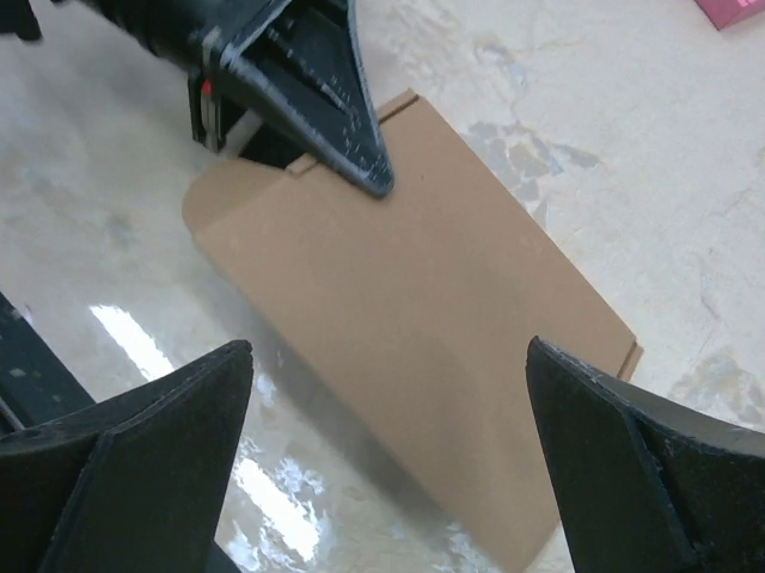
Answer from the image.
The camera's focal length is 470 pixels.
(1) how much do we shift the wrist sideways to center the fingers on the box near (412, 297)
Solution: right: 10 millimetres
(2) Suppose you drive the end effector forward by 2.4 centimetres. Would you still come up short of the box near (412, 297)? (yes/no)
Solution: yes
